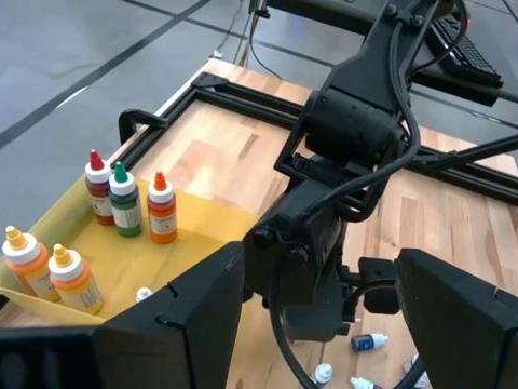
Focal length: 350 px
Q: Trimming the image from the top edge downward, which of the small food coloring bottle at column 24, row 250 or the orange bottle at column 161, row 189 stays visible longer?
A: the small food coloring bottle
Q: Would nudging the small food coloring bottle at column 24, row 250 rightward in the camera's view give it more room from the orange bottle at column 161, row 189?
A: no
Q: In pixel coordinates with the origin at the top-left and y increasing downward, which has the larger y value: the orange bottle at column 161, row 189 or the small food coloring bottle at column 24, row 250?
A: the small food coloring bottle
Q: To wedge a folded napkin into the gap between the small food coloring bottle at column 24, row 250 and the orange bottle at column 161, row 189, which side of the small food coloring bottle at column 24, row 250 should it go against, from the camera's view: left or right?
A: right
